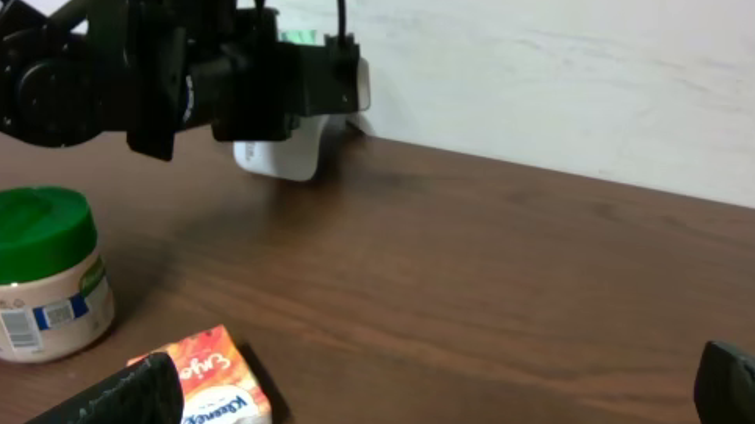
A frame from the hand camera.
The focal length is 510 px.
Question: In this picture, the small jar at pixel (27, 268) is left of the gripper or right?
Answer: Left.

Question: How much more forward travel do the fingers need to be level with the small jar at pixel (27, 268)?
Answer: Around 144 millimetres.

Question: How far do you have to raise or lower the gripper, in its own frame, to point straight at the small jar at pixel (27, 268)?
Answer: Down by 60 millimetres.

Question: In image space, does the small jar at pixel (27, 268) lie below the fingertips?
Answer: No.

